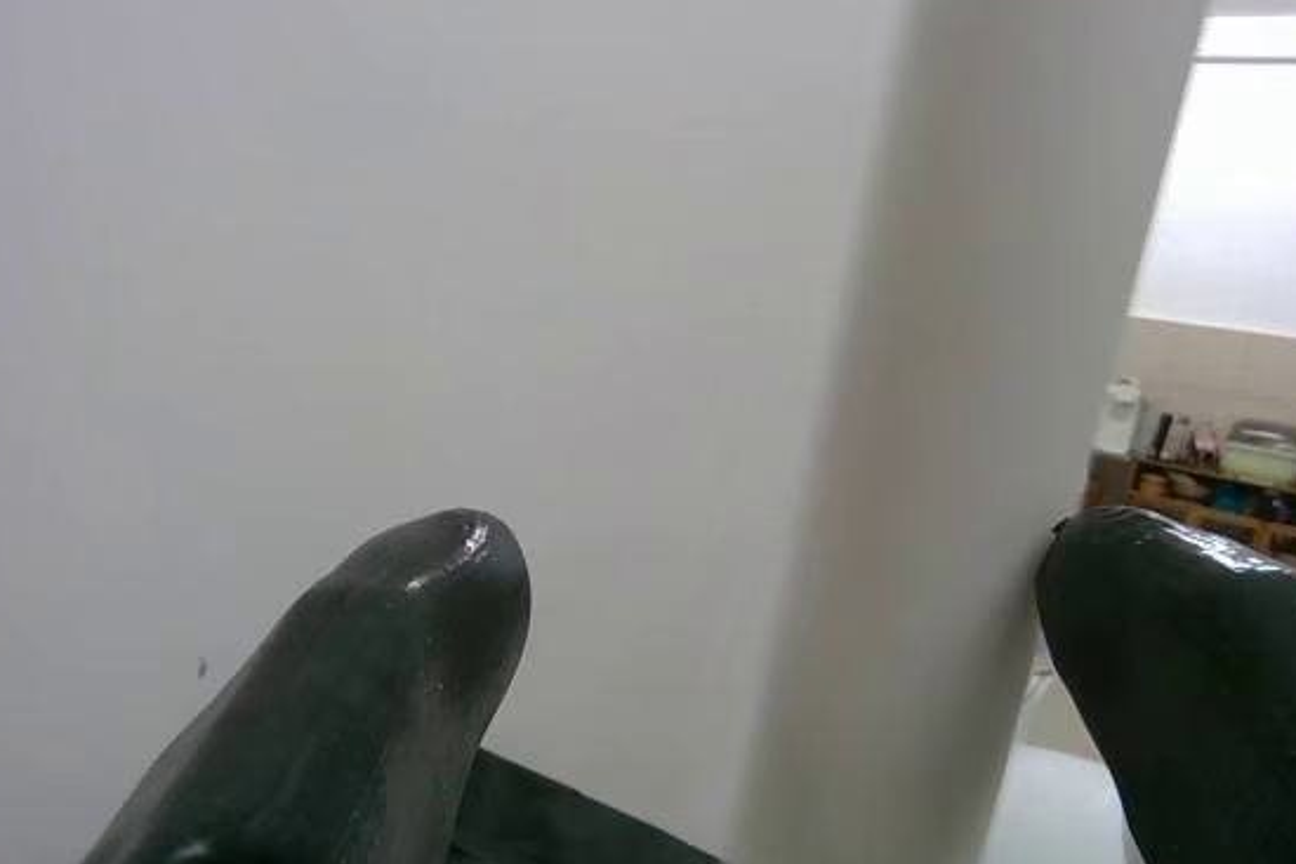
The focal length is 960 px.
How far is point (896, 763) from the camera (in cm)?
9.6
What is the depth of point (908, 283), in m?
0.092
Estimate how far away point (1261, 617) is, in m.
0.070
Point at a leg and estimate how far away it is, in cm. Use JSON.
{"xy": [946, 507], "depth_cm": 9.4}
